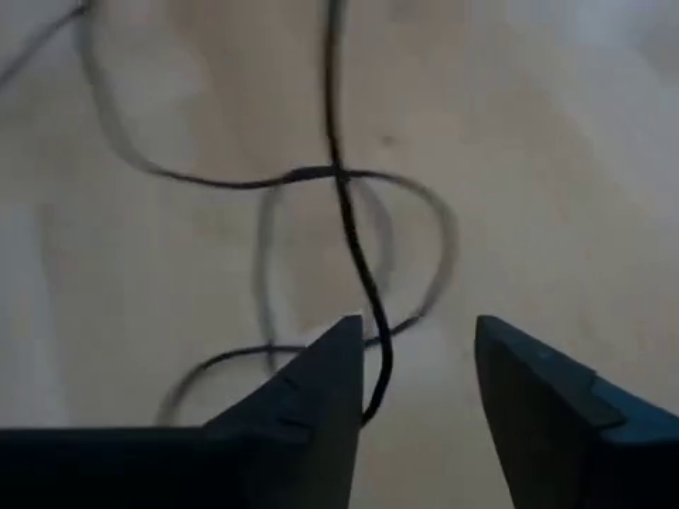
Prompt: Does the camera see the spot at 410,318 from a shorter distance than the spot at 611,409?
Response: no

Prompt: what is distance of the spot at 607,348 to the camera
Response: 5.8 in

Prompt: Please report the distance between the lens and the spot at 335,96.
Response: 7.8 in

Prompt: Need to know the nearer one: the spot at 556,136 or the spot at 562,427.
Response: the spot at 562,427

